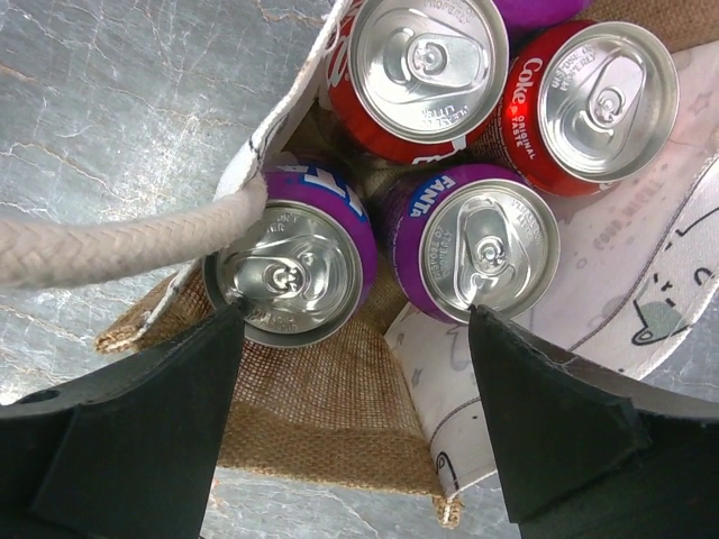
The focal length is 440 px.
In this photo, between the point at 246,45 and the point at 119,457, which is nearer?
the point at 119,457

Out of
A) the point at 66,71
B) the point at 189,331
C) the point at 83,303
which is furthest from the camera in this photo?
the point at 83,303

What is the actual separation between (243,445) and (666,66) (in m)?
0.193

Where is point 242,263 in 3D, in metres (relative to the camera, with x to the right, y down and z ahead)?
(-0.039, -0.003, 0.146)

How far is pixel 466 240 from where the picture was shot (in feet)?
0.518

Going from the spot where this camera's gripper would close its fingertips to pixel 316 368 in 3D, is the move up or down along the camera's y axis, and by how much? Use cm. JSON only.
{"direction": "down", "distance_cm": 2.6}

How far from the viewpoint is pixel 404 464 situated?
0.518 ft

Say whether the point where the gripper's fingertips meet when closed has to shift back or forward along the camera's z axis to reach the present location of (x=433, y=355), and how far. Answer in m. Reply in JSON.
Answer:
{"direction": "forward", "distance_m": 0.063}

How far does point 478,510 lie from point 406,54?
30.7cm

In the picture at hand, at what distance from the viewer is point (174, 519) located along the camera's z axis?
95mm

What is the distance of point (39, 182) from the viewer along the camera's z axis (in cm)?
23.6

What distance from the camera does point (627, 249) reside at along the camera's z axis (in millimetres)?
167

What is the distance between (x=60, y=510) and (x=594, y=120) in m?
0.176

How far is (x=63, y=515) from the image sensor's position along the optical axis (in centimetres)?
6.3

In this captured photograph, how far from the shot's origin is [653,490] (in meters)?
0.061

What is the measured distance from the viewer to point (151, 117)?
9.33 inches

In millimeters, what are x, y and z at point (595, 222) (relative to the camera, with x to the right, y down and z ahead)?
(101, -21, 187)

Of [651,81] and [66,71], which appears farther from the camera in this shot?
[66,71]

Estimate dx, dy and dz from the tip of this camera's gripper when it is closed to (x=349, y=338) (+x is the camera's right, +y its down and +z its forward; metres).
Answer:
(-0.003, 0.018, 0.080)

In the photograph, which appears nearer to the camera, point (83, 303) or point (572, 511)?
point (572, 511)

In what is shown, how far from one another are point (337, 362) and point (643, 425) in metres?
0.154

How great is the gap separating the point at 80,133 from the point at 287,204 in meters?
0.163

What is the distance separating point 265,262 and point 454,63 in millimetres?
90

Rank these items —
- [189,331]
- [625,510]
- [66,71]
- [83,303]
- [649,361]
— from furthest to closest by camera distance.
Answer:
[83,303], [66,71], [649,361], [189,331], [625,510]

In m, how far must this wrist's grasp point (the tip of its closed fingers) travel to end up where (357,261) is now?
0.021

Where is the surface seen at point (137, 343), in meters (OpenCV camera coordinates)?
(-0.059, 0.019, 0.116)

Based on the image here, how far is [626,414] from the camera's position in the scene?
0.213ft
